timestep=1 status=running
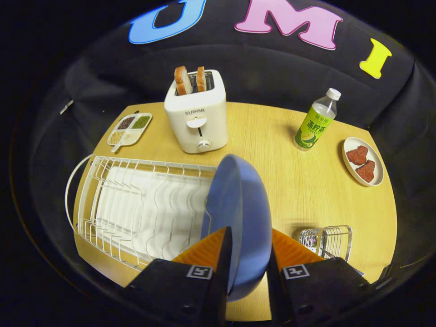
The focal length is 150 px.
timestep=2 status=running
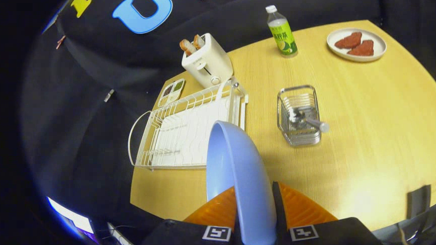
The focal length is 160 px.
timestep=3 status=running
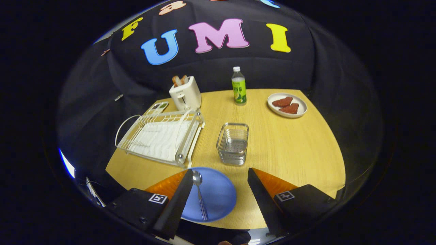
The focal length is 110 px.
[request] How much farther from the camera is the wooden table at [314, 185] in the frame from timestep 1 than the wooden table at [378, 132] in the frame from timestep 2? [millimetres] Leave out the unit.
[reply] 89
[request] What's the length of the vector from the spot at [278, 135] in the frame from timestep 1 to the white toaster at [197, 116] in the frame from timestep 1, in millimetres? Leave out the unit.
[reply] 249
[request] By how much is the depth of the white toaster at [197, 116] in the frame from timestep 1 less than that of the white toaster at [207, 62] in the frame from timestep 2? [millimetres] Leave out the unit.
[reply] 232
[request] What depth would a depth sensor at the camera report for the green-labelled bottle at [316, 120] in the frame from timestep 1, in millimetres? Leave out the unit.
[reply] 260
